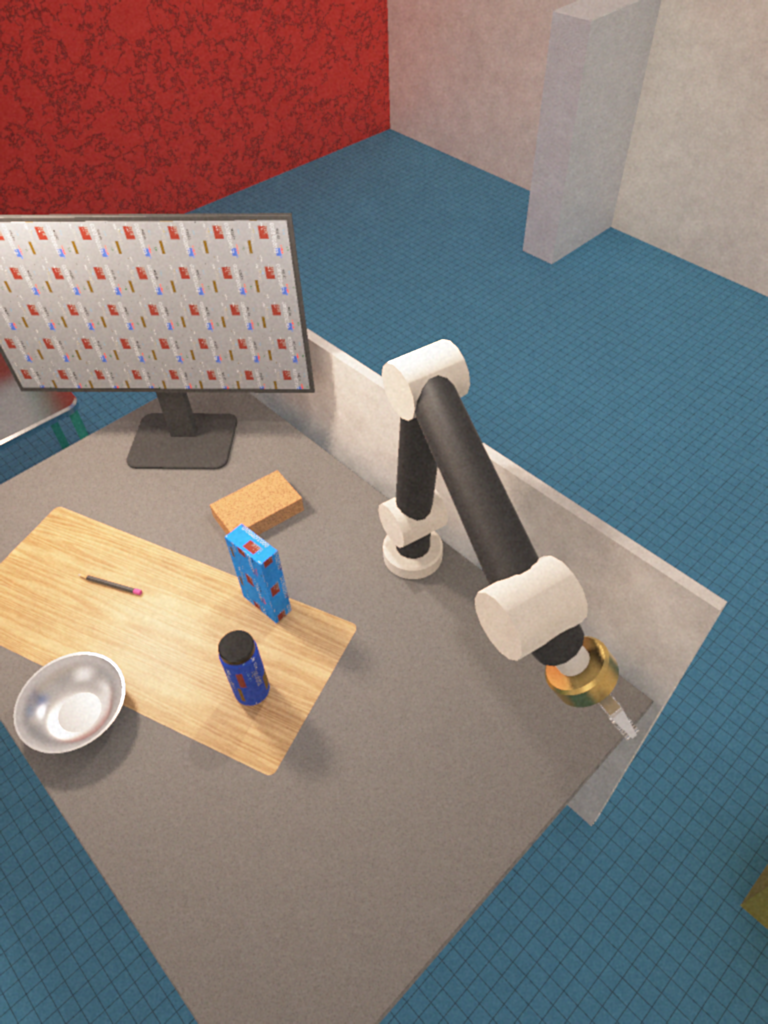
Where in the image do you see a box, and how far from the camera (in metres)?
(258, 505), 1.438 metres

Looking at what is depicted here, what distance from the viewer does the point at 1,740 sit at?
6.357 ft

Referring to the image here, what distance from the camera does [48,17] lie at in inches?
112.89

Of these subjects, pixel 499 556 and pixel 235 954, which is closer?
pixel 499 556

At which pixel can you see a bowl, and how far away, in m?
(69,703), 1.214 m

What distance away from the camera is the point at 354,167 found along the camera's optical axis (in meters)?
4.010

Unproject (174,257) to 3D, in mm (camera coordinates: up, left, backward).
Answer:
(440, 362, -1264)

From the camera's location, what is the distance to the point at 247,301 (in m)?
1.326

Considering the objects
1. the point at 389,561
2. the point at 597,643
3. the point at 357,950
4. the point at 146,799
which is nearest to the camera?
the point at 597,643

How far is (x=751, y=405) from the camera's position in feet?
8.818

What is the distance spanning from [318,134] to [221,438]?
306.7cm

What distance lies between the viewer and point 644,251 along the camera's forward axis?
11.086ft

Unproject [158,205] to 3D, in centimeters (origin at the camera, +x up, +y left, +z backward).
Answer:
(151.6, 111.6, -361.4)

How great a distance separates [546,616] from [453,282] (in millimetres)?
2729

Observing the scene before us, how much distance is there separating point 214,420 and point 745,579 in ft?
5.320

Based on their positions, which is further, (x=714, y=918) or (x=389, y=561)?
(x=714, y=918)

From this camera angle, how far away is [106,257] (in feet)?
4.165

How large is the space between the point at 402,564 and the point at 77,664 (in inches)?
23.00

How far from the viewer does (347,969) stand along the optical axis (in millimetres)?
962
